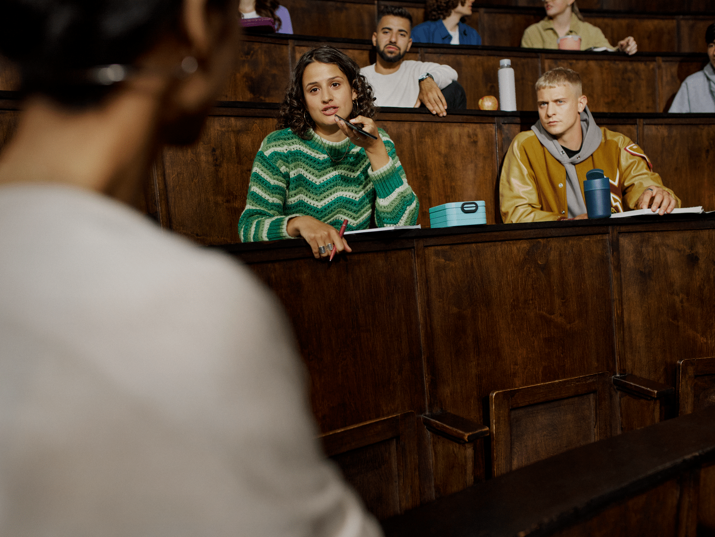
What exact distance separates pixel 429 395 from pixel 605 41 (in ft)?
10.5

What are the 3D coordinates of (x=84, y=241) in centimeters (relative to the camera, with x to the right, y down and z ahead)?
(-13, -1, 26)

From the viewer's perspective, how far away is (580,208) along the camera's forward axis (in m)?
2.16

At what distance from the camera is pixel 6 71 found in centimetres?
197

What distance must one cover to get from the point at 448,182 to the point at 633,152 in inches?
29.3

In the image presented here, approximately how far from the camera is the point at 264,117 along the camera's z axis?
1.88 meters

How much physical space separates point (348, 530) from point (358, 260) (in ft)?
2.87

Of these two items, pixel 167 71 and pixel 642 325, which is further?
pixel 642 325

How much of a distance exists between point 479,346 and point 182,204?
104cm

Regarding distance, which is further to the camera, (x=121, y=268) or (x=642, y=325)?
(x=642, y=325)

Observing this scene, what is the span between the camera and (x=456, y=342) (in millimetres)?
1292

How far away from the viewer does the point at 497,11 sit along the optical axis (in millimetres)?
3761

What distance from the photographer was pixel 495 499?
0.57 m

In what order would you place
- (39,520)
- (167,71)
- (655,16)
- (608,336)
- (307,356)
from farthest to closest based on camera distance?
1. (655,16)
2. (608,336)
3. (307,356)
4. (167,71)
5. (39,520)

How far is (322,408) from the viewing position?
1.11 metres

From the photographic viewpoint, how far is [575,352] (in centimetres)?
142

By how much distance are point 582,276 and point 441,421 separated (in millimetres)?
568

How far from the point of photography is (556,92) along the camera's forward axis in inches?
83.3

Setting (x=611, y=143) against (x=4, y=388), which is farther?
(x=611, y=143)

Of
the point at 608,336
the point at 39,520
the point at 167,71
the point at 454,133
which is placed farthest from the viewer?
the point at 454,133

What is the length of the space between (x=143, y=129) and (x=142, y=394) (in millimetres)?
157

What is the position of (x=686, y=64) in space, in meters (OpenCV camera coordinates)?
(1.90, -1.18, 3.21)

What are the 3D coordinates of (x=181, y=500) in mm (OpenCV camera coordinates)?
(-81, 107, 252)
